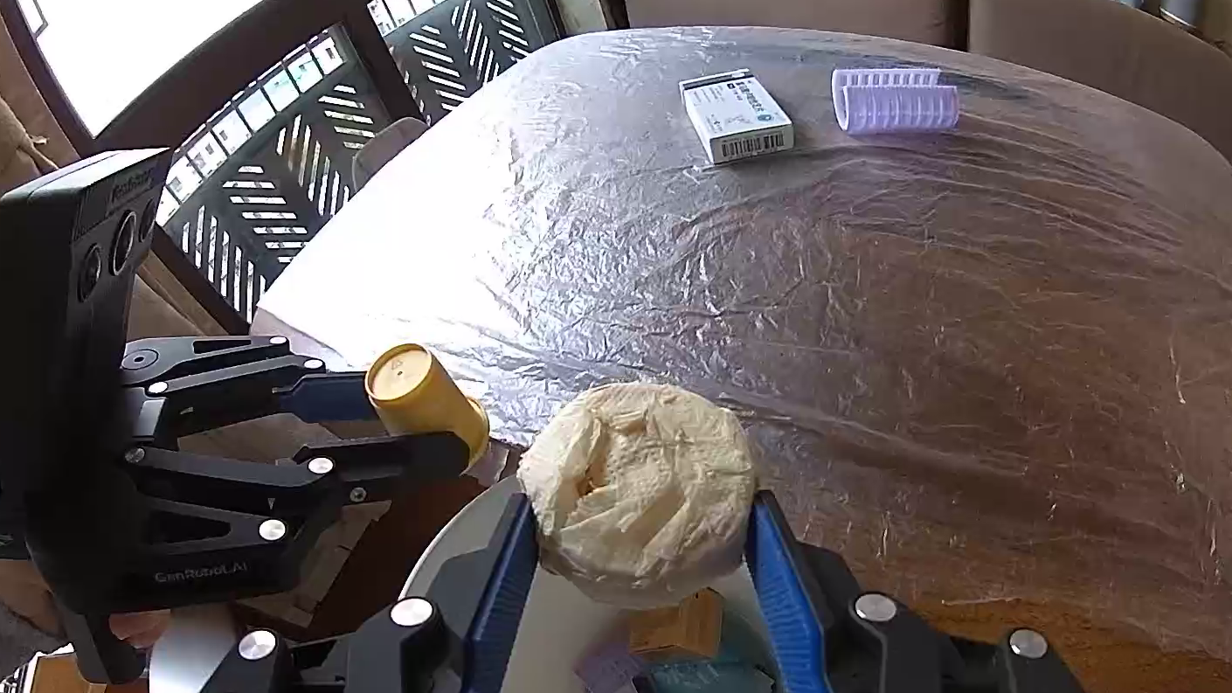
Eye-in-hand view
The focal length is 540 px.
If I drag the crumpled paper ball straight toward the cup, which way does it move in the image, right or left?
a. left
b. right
a. left

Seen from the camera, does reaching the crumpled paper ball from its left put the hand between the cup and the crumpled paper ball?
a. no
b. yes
b. yes

